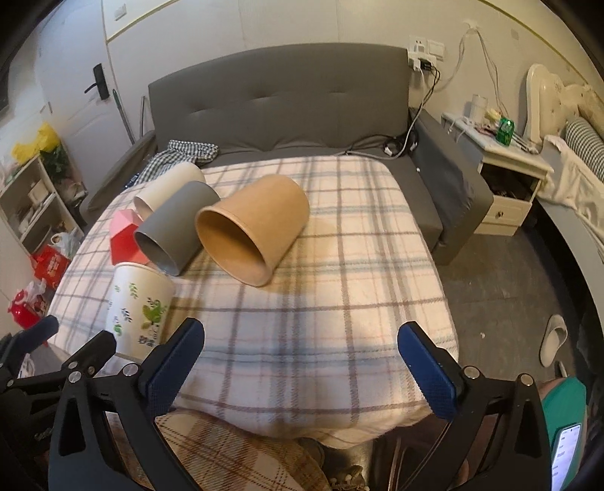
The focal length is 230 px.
Taking depth into account, what's the distance between the surface at x=148, y=149 and the surface at x=394, y=139? I need it in centimeters.
The distance is about 112.2 cm.
Which is closer to where the photo was taken from, the surface at x=378, y=249 or the surface at x=378, y=371?
Closer: the surface at x=378, y=371
Between the surface at x=154, y=285 and the surface at x=225, y=275, which is at greater depth?
My answer is the surface at x=225, y=275.
Need depth of the surface at x=148, y=149 from the camera. I need it in centimeters.
87.3 cm from the camera.
Tell me the distance from the viewpoint to the surface at x=491, y=342. I need it in centimeters.
Estimated at 58.1 cm.
